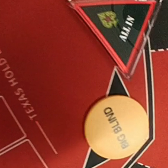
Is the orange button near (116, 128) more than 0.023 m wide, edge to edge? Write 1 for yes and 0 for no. 1
